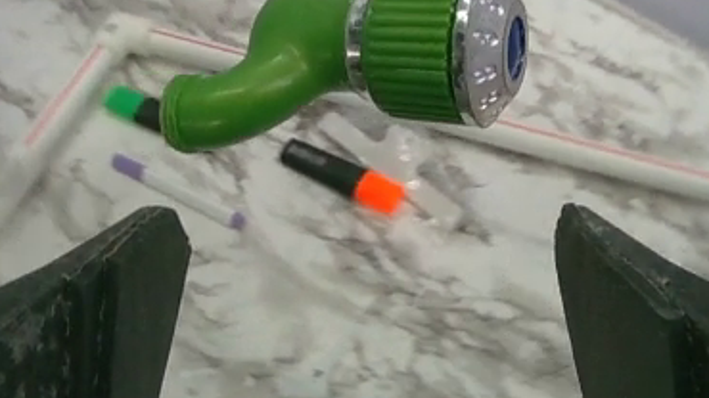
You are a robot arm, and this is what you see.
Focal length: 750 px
Sideways move to line up with the green faucet near (276, 52), please. Answer in cm.
2.3 left

Along the line the hand is pointing, how far ahead of the fingertips does the green faucet near (276, 52) lie, in cm?
5.1

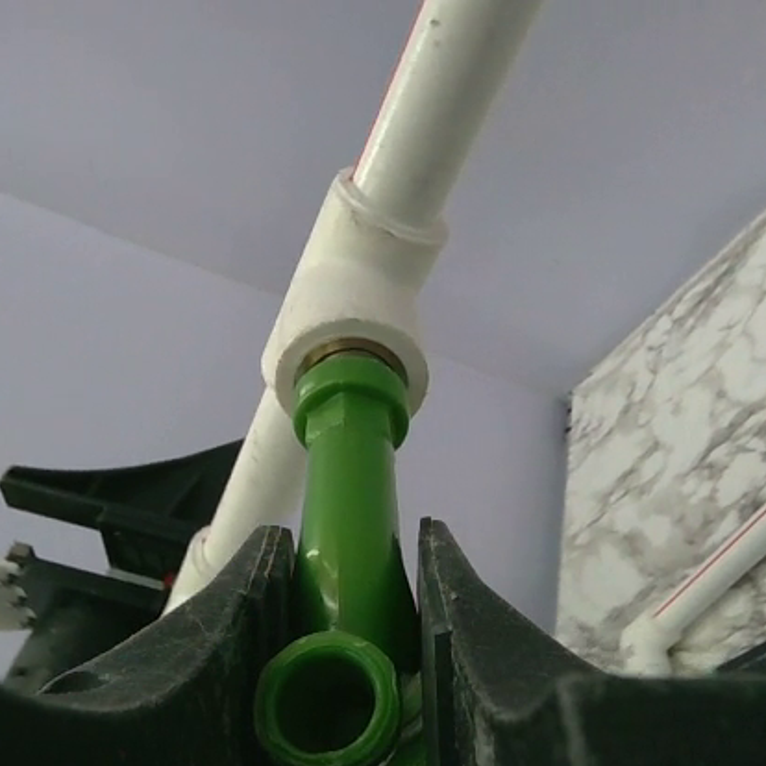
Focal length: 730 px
Along the line the hand is pointing, how far ahead of the fingertips does the white tee fitting near (352, 304) lie, in cm?
4.8

